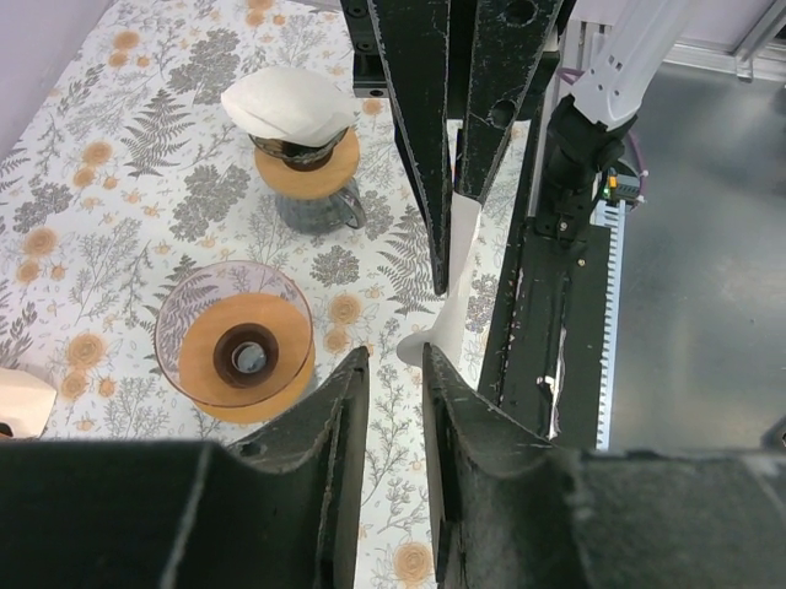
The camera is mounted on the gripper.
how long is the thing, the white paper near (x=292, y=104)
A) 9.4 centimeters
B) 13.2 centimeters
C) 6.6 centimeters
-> B)
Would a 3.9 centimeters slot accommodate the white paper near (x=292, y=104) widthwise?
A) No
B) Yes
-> A)
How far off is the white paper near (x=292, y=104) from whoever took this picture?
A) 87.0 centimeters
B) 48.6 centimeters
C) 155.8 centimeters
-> B)
